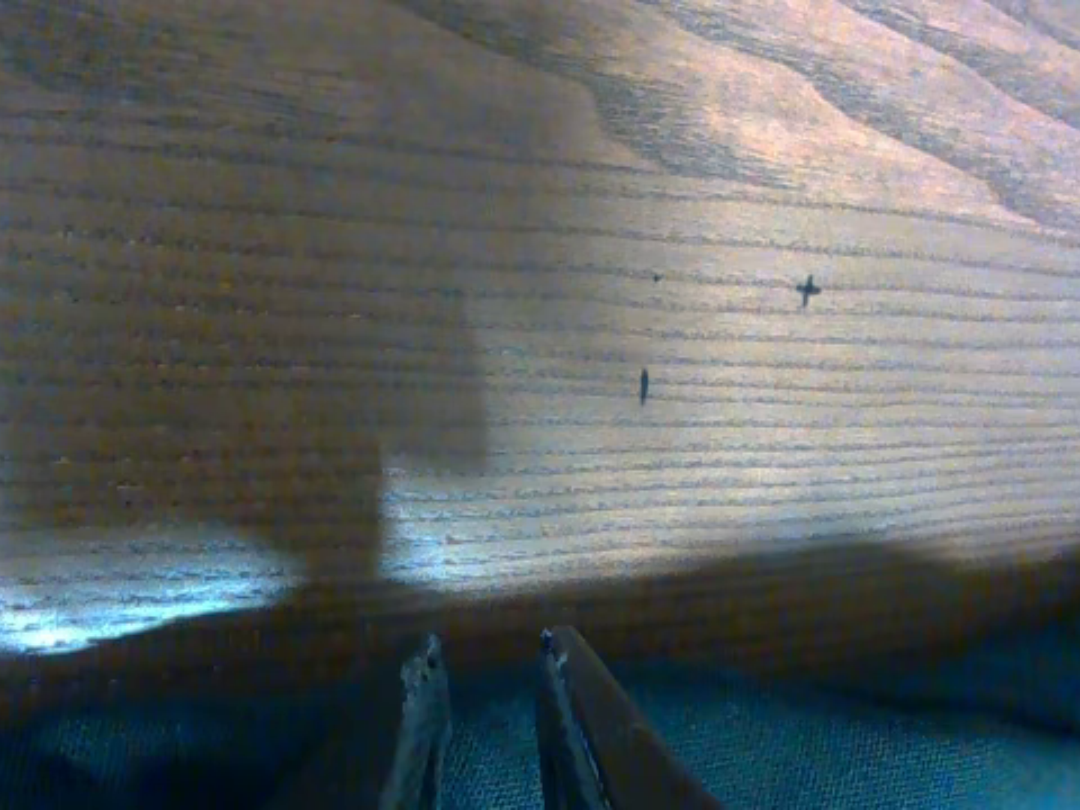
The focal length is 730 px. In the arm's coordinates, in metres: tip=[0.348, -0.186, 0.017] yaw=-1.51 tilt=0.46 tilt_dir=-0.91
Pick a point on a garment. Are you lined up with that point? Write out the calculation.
Garment: pixel (1078, 682)
Where the gripper would land: (422, 579)
Offset right in the picture ≈ 0.153 m
Offset up in the picture ≈ -0.042 m
Picture right, in the arm's axes = (cos(yaw), sin(yaw)) = (cos(-1.51), sin(-1.51)) = (0.061, -0.998)
Picture up, in the arm's axes = (-sin(yaw), cos(yaw)) = (0.998, 0.061)
Move = offset right · picture right + offset up · picture up = 0.153 · (0.061, -0.998) + (-0.042) · (0.998, 0.061) = (-0.033, -0.155) m
Goal = tip + move = (0.348, -0.186) + (-0.033, -0.155) = (0.315, -0.341) m
Length of the move = √((-0.033)² + (-0.155)²) = 0.158 m
Lined up (within 0.02 m)? 0.158 ≥ 0.02, so no
